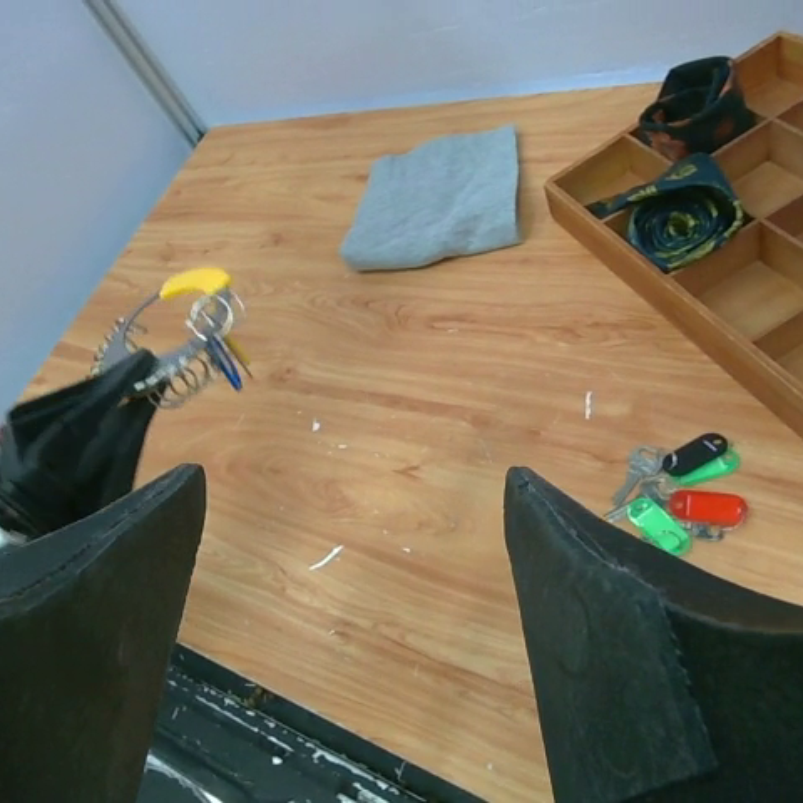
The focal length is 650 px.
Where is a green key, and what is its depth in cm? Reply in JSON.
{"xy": [676, 536], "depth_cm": 44.0}
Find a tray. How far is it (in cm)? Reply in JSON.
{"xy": [777, 305], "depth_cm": 50.1}
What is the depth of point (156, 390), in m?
0.347
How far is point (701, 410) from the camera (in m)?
0.486
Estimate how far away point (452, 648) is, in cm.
46.5
